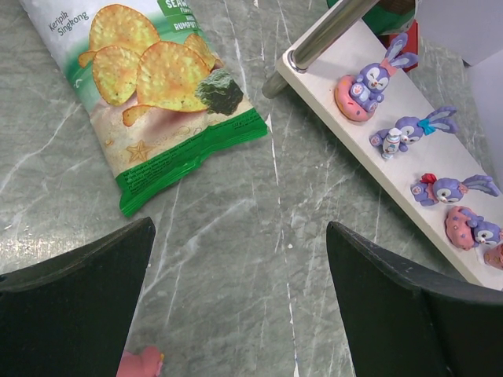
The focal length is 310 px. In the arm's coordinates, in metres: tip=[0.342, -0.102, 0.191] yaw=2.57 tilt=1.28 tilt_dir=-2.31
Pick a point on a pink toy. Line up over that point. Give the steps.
Pink toy: pixel (145, 364)
Spot straight below the gripper: (156, 263)
Gap right in the image ≈ -0.009 m
Gap up in the image ≈ -0.079 m
Image right, in the arm's axes = (cos(yaw), sin(yaw)) = (cos(2.57), sin(2.57)) = (-0.841, 0.541)
Image up, in the arm's axes = (-sin(yaw), cos(yaw)) = (-0.541, -0.841)
Move = gap right · image right + gap up · image up = -0.009 · (-0.841, 0.541) + (-0.079) · (-0.541, -0.841) = (0.050, 0.062) m
Target = tip + move = (0.342, -0.102) + (0.050, 0.062) = (0.392, -0.040) m
Distance to move = √(0.050² + 0.062²) = 0.080 m
Lined up before moving (within 0.02 m)? 0.080 ≥ 0.02, so no
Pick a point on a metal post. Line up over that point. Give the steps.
Metal post: pixel (346, 12)
Spot straight below the gripper: (156, 263)
Gap right in the image ≈ 0.116 m
Gap up in the image ≈ 0.227 m
Image right, in the arm's axes = (cos(yaw), sin(yaw)) = (cos(2.57), sin(2.57)) = (-0.841, 0.541)
Image up, in the arm's axes = (-sin(yaw), cos(yaw)) = (-0.541, -0.841)
Move = gap right · image right + gap up · image up = 0.116 · (-0.841, 0.541) + 0.227 · (-0.541, -0.841) = (-0.220, -0.128) m
Target = tip + move = (0.342, -0.102) + (-0.220, -0.128) = (0.122, -0.230) m
Distance to move = √((-0.220)² + (-0.128)²) = 0.255 m
Lined up before moving (within 0.02 m)? 0.255 ≥ 0.02, so no
